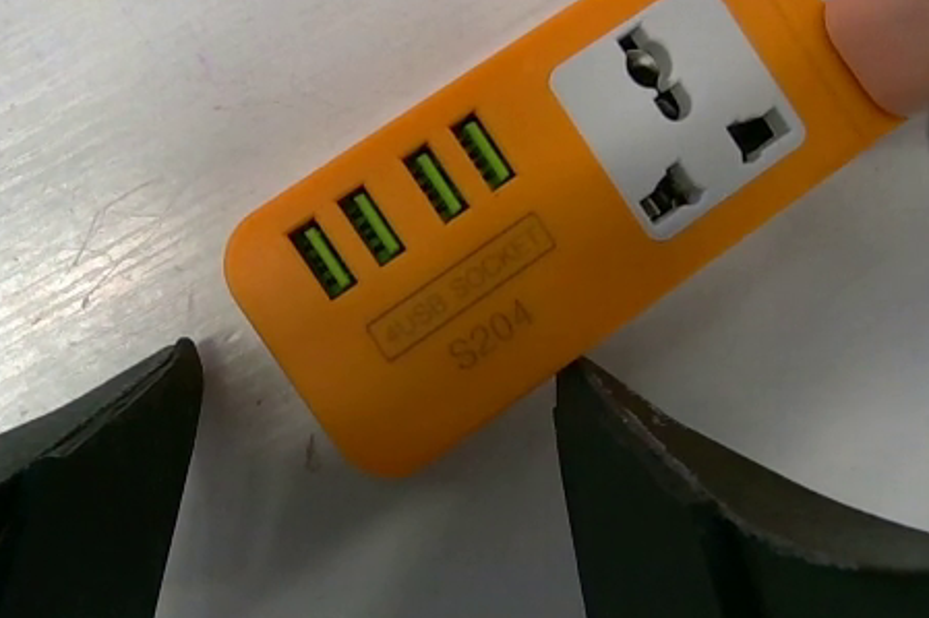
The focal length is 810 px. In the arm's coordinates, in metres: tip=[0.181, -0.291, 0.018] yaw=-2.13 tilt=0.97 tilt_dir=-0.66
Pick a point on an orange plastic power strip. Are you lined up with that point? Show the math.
Orange plastic power strip: pixel (404, 350)
Spot straight below the gripper: (376, 368)
Offset right in the picture ≈ 0.002 m
Offset up in the picture ≈ 0.004 m
Picture right, in the arm's axes = (cos(yaw), sin(yaw)) = (cos(-2.13), sin(-2.13)) = (-0.531, -0.848)
Picture up, in the arm's axes = (-sin(yaw), cos(yaw)) = (0.848, -0.531)
Move = offset right × picture right + offset up × picture up = 0.002 × (-0.531, -0.848) + 0.004 × (0.848, -0.531) = (0.002, -0.004) m
Target = tip + move = (0.181, -0.291) + (0.002, -0.004) = (0.183, -0.295) m
Length of the move = √(0.002² + (-0.004)²) = 0.004 m
Lined up (within 0.02 m)? 0.004 < 0.02, so yes
